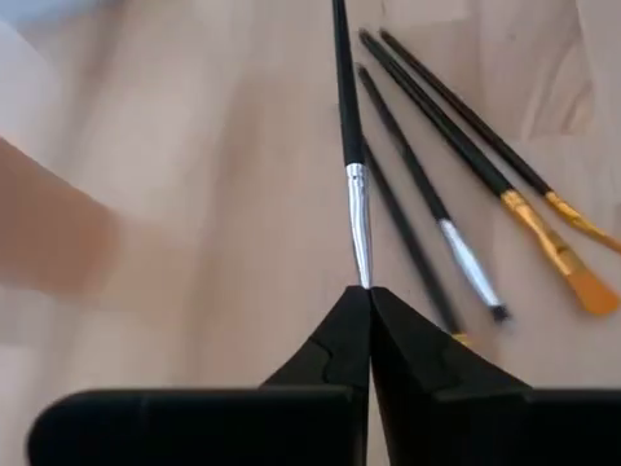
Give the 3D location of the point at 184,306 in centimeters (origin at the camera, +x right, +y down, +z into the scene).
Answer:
(-6.1, 3.6, 20.6)

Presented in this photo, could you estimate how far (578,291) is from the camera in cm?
14.9

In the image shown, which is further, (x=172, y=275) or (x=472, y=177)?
(x=172, y=275)

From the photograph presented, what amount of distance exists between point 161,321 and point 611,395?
0.20m

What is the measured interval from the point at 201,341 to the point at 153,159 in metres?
0.12

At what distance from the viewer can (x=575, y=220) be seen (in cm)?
16.2

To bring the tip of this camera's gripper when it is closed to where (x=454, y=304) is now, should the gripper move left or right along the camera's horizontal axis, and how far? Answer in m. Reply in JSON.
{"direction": "right", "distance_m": 0.043}

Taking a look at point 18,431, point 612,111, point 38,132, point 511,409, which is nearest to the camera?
point 511,409

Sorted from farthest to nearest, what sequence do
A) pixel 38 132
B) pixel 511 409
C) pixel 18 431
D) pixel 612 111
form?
pixel 38 132
pixel 18 431
pixel 612 111
pixel 511 409

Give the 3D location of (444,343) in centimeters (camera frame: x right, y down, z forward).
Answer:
(2.3, 1.9, 7.1)

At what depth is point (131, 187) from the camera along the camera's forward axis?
0.25 metres

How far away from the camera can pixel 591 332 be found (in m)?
0.15

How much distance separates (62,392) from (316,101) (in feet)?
0.65

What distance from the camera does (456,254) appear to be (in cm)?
17.1

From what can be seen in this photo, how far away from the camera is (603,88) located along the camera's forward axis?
182 mm

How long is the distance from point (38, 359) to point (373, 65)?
0.773 feet

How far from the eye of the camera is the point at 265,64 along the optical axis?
0.26 metres

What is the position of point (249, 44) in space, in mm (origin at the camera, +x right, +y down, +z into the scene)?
(-39, -119, 267)

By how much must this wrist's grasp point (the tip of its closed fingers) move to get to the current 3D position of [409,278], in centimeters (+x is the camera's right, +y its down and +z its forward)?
(2.7, 0.0, 6.8)

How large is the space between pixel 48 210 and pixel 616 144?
0.852 ft

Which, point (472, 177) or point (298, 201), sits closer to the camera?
point (472, 177)

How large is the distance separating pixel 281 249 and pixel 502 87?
0.13 meters

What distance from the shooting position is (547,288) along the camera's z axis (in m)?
0.16

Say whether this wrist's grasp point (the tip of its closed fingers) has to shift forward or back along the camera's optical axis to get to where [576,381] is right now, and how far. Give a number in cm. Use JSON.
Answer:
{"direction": "forward", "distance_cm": 3.5}

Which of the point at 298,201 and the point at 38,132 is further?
the point at 38,132

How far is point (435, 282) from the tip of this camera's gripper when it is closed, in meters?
0.07

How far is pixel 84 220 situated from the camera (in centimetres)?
22.8
